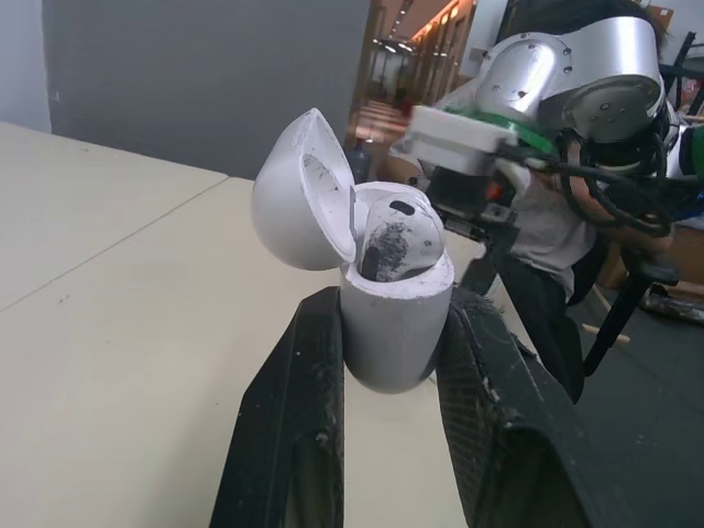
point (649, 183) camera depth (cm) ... 30.1
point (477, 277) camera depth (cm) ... 30.7
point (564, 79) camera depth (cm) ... 25.9
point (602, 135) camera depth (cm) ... 28.9
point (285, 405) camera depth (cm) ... 6.2
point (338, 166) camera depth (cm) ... 7.9
